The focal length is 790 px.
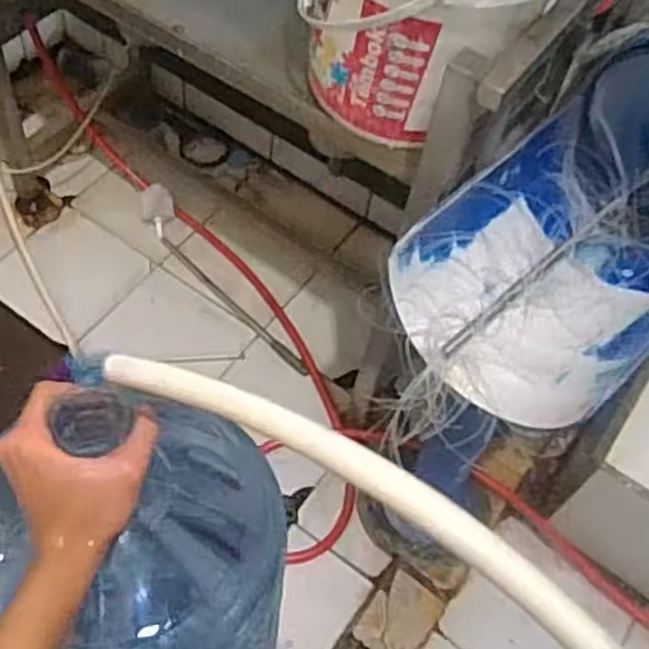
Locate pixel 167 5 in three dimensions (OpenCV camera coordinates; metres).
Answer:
(-0.253, -0.510, 1.208)

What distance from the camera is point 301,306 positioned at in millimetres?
1784

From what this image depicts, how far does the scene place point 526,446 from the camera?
5.104 ft

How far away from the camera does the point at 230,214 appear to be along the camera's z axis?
186.0 cm

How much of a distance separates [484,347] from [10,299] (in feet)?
3.672

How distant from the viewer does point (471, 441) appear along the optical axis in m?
1.035

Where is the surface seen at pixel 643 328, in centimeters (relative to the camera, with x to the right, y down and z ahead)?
(39.3, 0.1, 102.3)

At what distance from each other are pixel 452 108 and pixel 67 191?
1.246m

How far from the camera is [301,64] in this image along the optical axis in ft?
3.634

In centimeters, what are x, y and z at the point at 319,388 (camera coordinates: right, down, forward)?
(-1.6, 12.8, 165.5)

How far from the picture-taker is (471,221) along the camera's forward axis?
1.060m

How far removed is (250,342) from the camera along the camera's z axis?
1.710 metres

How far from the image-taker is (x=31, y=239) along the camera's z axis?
1.770 metres

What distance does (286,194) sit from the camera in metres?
1.972
